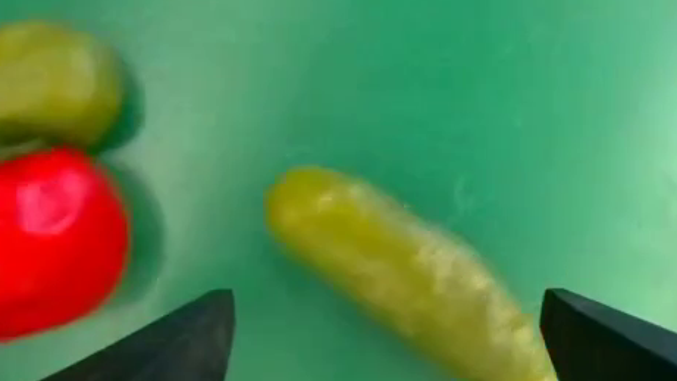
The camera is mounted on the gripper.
Straight-line distance, gripper fingertips to the green cucumber @ 417,290? 7.3 cm
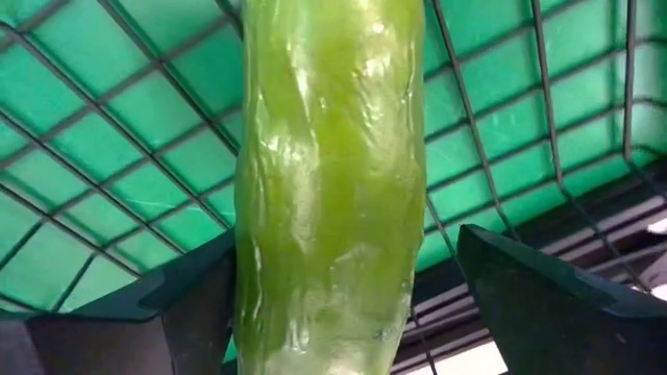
Straight-line distance, gripper fingertips to the long green cucumber? 4.1 cm
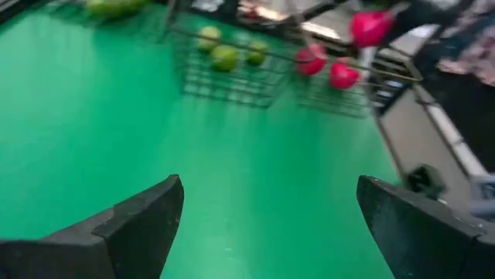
Straight-line distance, gripper fingertips to the fruit @ 371,27? 40.9 cm
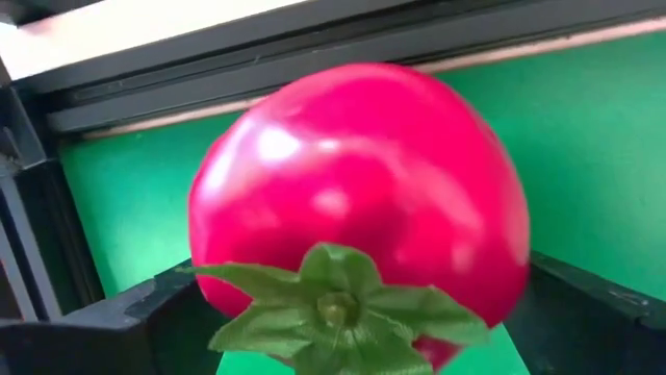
Straight-line distance, gripper fingertips to the round red fruit @ 359,203? 5.3 cm
